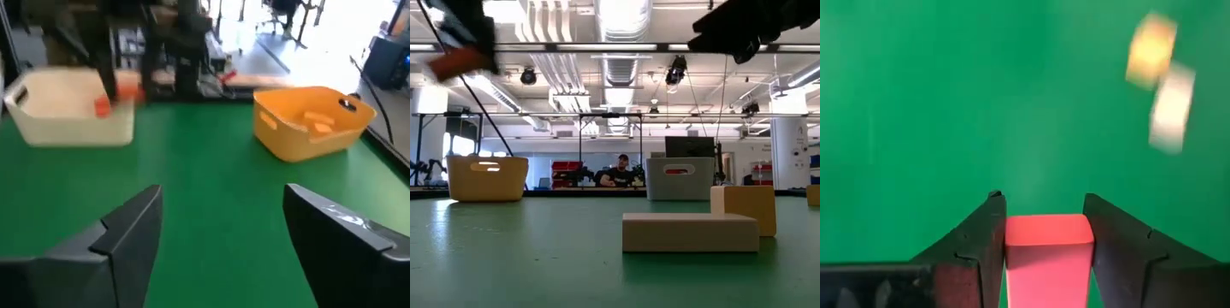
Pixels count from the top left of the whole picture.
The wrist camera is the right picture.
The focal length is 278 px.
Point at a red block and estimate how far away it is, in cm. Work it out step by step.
Pixel: (1048, 257)
Edge pixels: (1006, 260), (1091, 260)
Span in pixels = 1091 - 1006 = 85 px
Physical span ≈ 2.8 cm
Depth = focal length · physical span / span in pixels = 278 · 2.8 / 85 = 9.2 cm
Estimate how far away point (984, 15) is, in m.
0.289
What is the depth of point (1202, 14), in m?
0.330
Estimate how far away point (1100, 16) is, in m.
0.309
